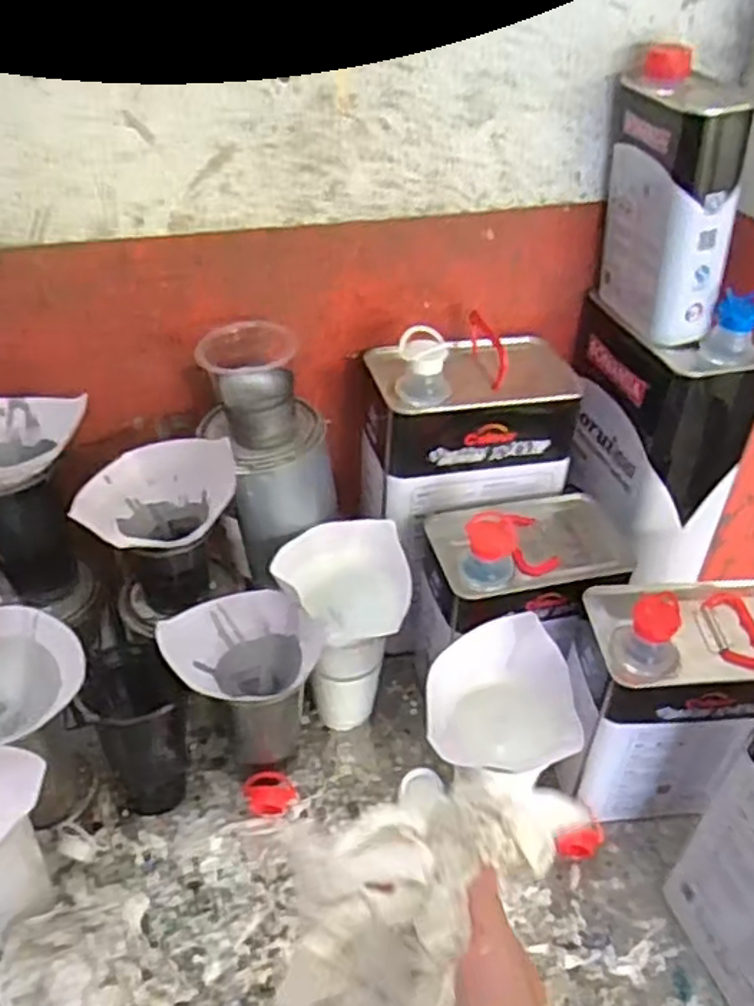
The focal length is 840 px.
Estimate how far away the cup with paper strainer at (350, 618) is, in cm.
75.3
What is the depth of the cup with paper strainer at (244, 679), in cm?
69.3
